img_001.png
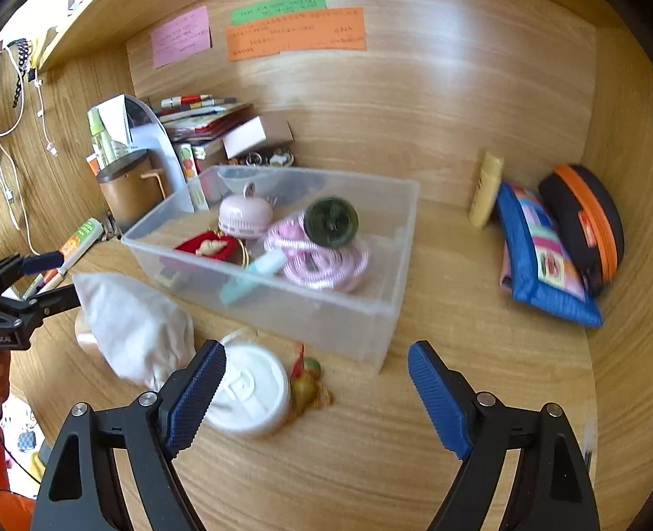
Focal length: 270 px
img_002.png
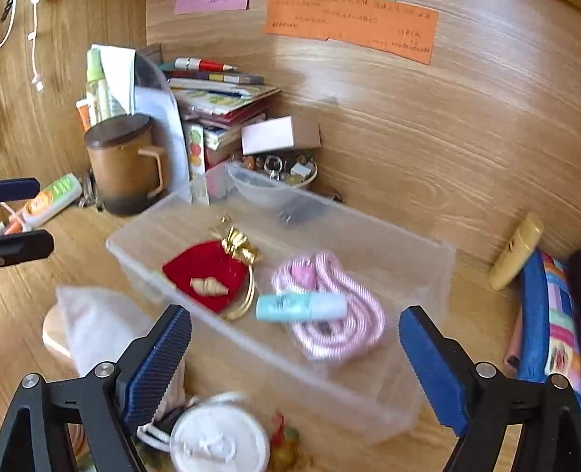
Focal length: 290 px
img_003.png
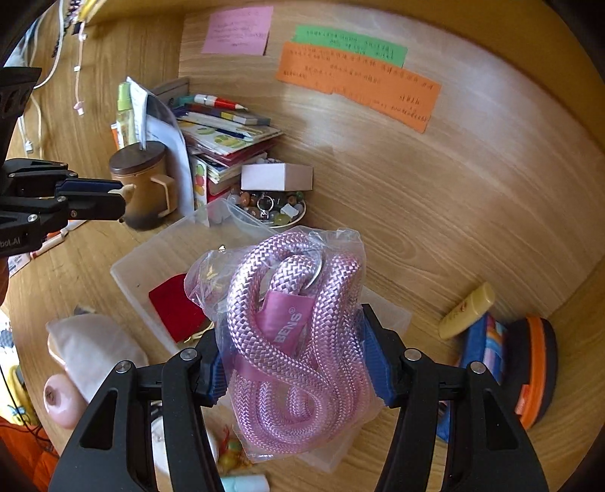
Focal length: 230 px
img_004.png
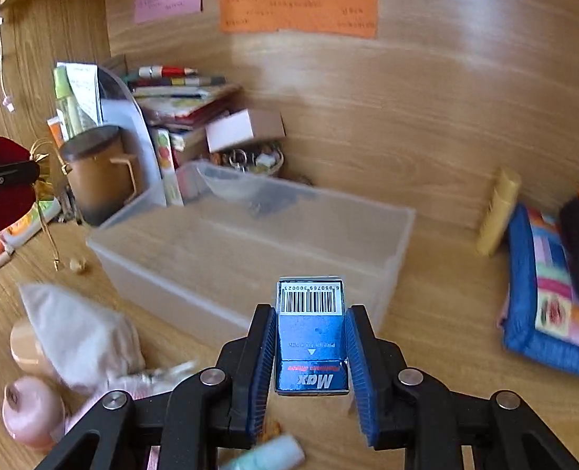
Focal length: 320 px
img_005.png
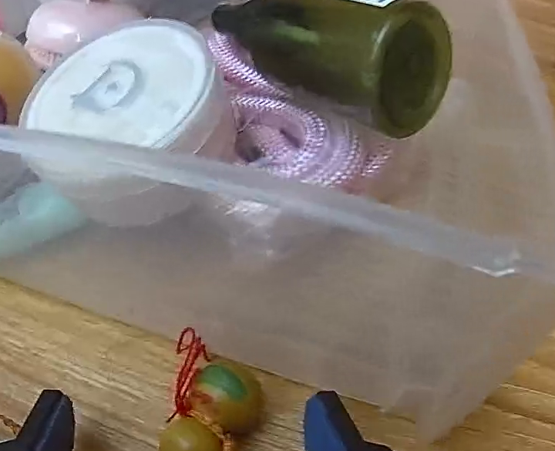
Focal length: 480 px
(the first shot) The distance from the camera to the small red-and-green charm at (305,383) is 16.7 cm.
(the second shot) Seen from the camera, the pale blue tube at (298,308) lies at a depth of 22.2 cm.
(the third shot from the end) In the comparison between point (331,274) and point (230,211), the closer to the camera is point (331,274).
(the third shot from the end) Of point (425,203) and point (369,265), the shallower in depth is point (425,203).
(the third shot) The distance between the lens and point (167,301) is 22.8 cm.
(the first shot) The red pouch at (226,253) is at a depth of 26.0 cm.
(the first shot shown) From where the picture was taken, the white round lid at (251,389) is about 15.0 cm away.
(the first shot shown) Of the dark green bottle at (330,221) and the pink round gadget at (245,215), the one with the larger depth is the pink round gadget.
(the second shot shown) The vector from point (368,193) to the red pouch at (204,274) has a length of 23.0 cm.
